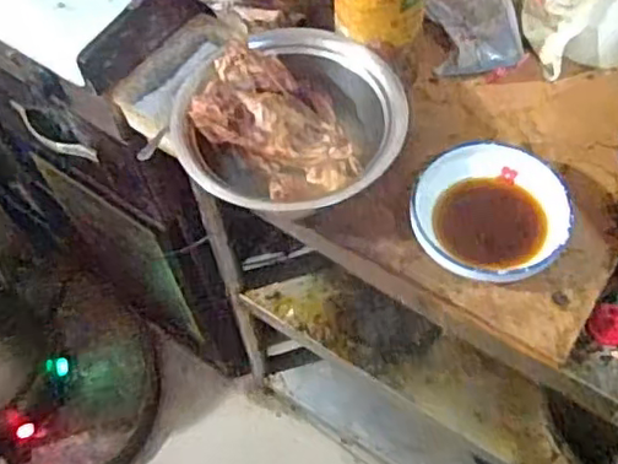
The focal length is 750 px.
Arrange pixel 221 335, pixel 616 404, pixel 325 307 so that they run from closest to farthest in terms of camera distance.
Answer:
pixel 616 404
pixel 325 307
pixel 221 335

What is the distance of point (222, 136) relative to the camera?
0.800 meters

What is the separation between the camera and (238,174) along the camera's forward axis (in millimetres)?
840

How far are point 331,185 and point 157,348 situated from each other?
901 mm

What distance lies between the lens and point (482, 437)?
1.078 metres

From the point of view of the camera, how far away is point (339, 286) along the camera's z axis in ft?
3.913

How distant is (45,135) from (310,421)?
789 mm

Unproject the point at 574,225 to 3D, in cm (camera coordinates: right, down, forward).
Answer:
(28.1, -0.7, 79.3)

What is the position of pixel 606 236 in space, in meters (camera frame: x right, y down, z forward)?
(0.314, 0.005, 0.792)

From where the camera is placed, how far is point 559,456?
103.9cm

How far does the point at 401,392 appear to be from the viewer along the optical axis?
110.3 cm

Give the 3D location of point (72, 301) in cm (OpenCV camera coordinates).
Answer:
(-49.0, 14.4, 154.3)

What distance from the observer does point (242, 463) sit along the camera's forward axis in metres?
1.574

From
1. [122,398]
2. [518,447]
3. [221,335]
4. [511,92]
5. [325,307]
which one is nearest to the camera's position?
[511,92]

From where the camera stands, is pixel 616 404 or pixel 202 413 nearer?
pixel 616 404

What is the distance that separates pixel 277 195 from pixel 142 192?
0.380m

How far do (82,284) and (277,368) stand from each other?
17.37 inches

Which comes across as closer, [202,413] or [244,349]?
[244,349]

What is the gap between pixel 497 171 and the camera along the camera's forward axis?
2.705ft

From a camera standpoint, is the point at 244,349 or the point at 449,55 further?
the point at 244,349

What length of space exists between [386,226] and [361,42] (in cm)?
20.8

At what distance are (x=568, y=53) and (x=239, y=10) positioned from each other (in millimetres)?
407

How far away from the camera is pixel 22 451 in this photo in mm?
1448
